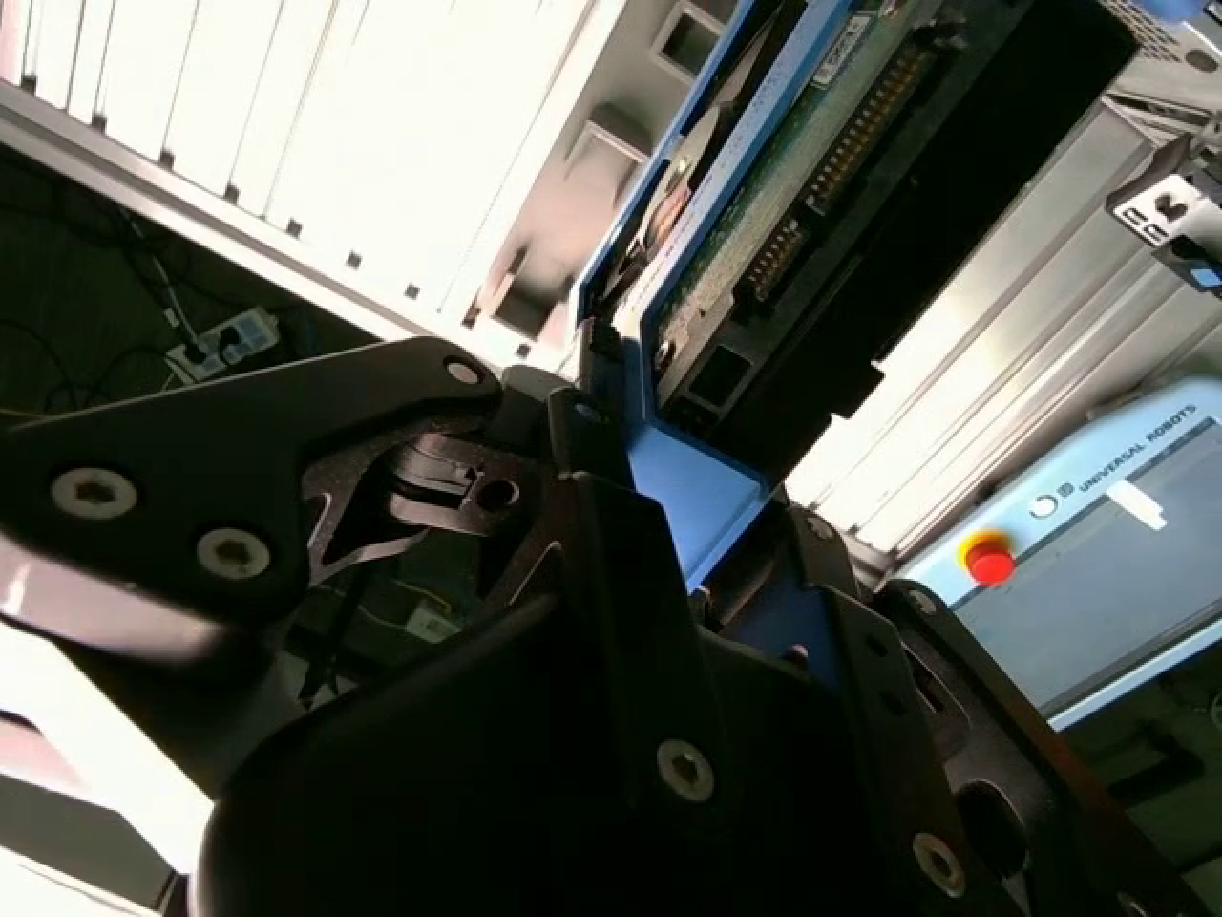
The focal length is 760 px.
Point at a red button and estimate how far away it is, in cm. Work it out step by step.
Position in the image: (990, 564)
Edge pixels: (980, 543), (1001, 584)
Span in the image = sqrt((1001 - 980)^2 + (584 - 543)^2) = 46 px
True span ≈ 3.1 cm
Distance = focal length * true span / span in the image = 760 * 3.1 / 46 = 51.2 cm
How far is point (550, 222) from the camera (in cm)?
45.0
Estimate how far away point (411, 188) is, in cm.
44.8
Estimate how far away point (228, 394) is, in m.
0.084
